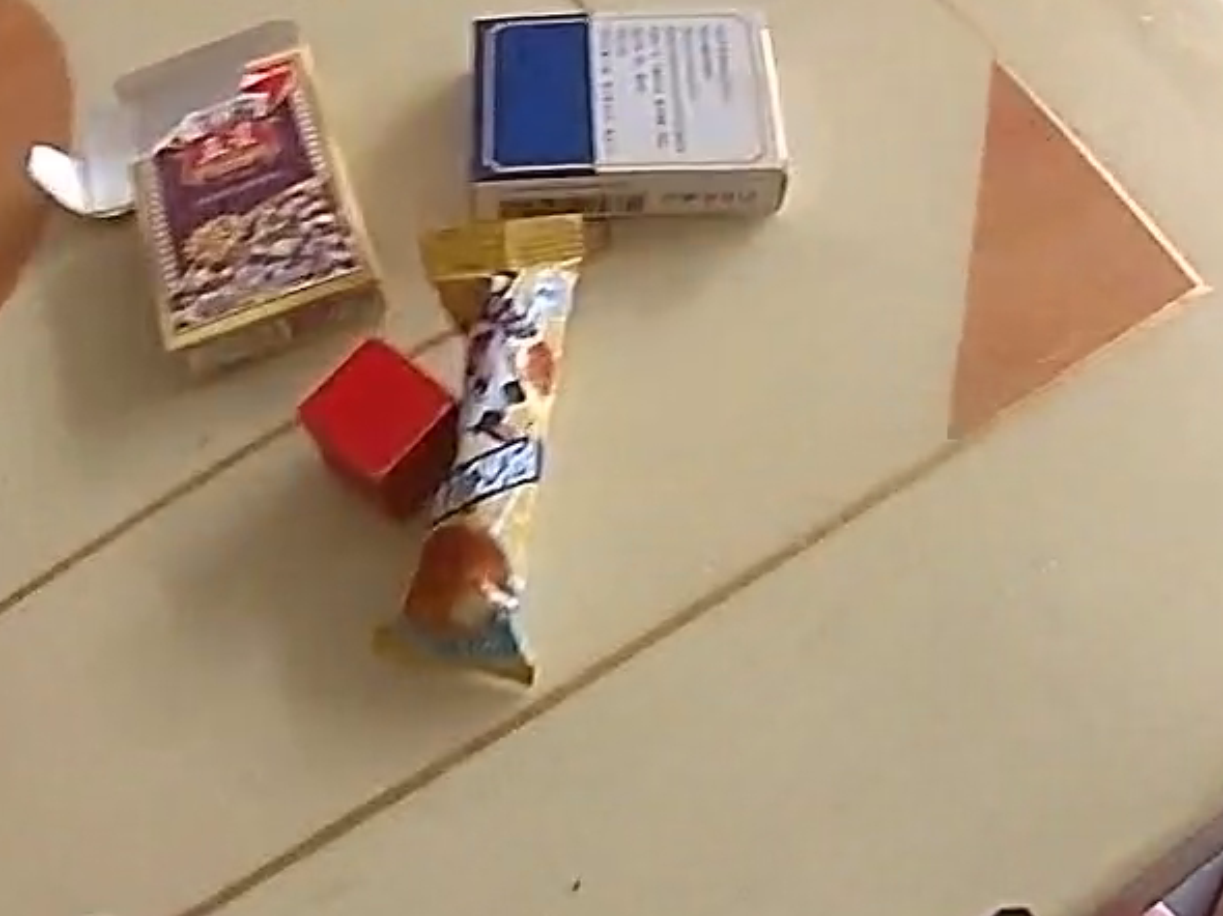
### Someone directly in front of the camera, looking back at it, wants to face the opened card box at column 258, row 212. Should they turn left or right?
Right

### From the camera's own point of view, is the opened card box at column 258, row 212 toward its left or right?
Left

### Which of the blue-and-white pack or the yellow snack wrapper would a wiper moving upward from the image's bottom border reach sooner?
The yellow snack wrapper

